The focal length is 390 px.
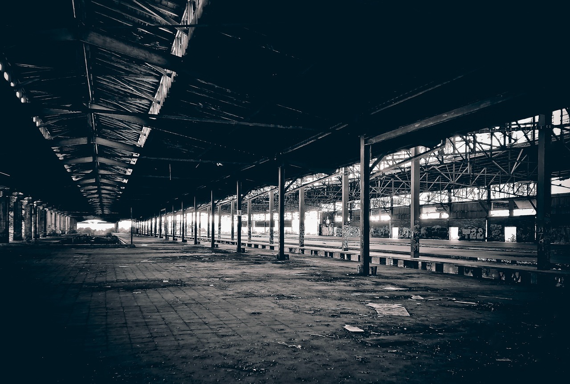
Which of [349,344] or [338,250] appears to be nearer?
[349,344]

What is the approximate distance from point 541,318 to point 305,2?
6.59 meters

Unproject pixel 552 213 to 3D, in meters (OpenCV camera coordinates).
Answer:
(23.32, 1.88, 33.75)

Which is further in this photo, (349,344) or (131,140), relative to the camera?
(131,140)

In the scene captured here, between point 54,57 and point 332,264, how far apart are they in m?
12.5

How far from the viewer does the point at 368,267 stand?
40.3 ft

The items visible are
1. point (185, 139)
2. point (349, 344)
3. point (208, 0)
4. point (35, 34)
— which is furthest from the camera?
point (185, 139)

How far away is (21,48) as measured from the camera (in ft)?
30.5

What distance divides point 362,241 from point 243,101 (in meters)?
5.58

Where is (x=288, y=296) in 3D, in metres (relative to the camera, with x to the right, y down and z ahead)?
(0.07, 2.21, 8.20)

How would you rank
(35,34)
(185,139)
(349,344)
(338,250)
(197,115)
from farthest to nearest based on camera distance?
(338,250)
(185,139)
(197,115)
(35,34)
(349,344)

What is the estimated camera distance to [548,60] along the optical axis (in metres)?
6.81

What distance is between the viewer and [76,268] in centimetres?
1365

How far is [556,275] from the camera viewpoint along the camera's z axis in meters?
10.8

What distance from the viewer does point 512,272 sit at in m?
11.9

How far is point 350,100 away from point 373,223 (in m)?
43.9

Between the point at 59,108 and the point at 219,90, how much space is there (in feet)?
14.0

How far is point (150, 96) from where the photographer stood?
40.2ft

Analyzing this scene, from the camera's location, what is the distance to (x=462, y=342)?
4.88 metres

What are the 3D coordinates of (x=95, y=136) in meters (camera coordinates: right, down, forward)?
(-8.21, -2.40, 16.75)

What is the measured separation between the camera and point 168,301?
24.6ft

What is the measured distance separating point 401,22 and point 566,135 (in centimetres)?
2455

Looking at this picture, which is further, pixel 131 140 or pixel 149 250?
pixel 149 250
